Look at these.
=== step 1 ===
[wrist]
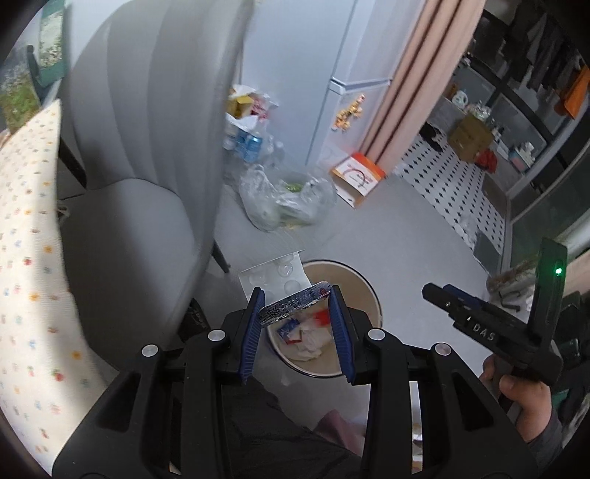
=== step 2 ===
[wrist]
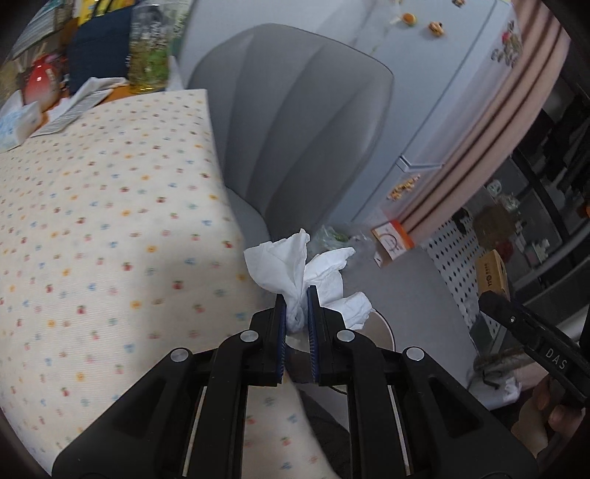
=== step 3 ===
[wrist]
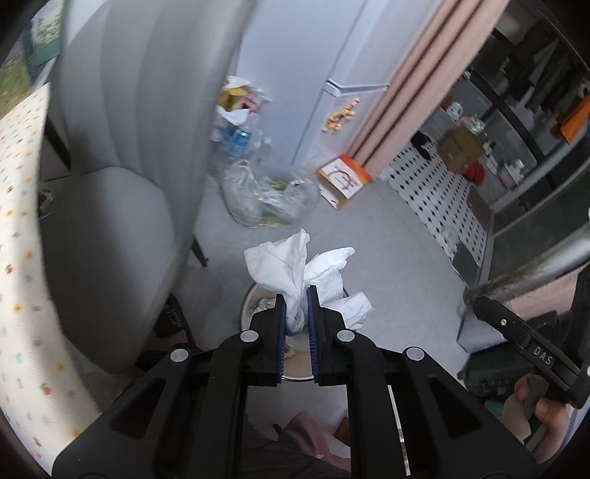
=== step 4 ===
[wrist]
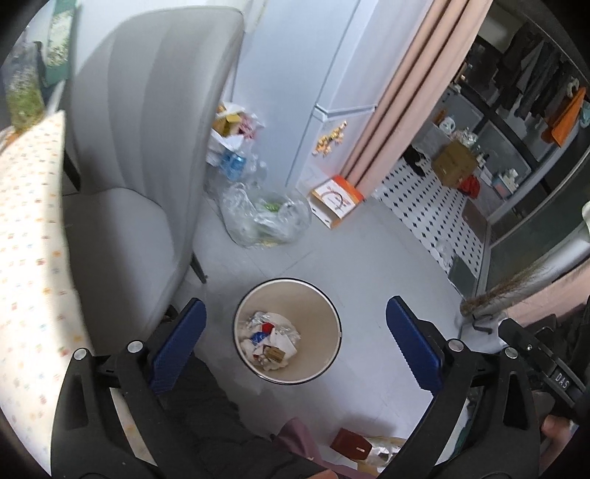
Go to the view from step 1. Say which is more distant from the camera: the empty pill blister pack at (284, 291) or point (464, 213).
point (464, 213)
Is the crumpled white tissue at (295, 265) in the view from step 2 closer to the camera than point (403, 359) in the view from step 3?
no
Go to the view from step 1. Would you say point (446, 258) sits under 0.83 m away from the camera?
no
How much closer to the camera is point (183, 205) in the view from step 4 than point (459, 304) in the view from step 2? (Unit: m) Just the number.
0.905
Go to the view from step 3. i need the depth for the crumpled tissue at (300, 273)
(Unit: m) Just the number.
0.128
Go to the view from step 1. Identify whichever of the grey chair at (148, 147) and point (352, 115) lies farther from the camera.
point (352, 115)
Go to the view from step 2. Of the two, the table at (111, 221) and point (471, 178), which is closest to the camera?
table at (111, 221)
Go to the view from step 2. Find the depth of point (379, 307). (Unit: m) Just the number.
1.056
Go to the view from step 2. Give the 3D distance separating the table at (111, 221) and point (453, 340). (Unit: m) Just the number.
1.631
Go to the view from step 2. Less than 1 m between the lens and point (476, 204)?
no
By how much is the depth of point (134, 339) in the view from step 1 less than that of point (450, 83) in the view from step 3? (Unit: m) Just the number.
0.324
